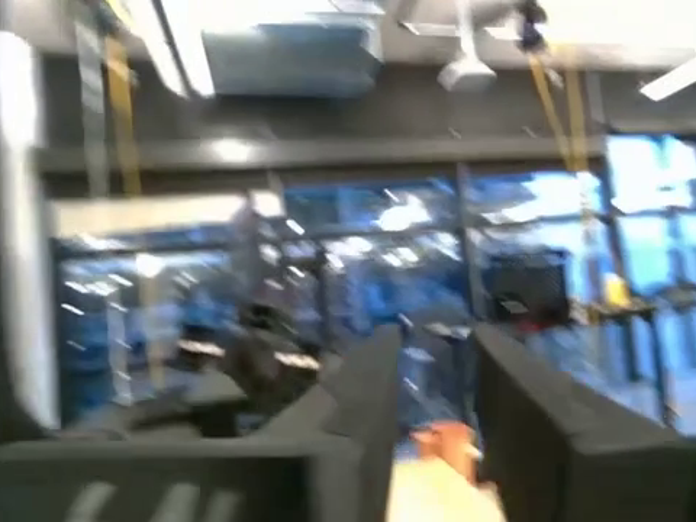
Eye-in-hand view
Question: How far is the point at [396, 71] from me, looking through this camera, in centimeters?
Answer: Around 394 centimeters

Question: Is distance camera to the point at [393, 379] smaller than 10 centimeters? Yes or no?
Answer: Yes

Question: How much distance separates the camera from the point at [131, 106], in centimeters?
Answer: Around 368 centimeters

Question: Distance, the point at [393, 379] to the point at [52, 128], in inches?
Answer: Around 168 inches

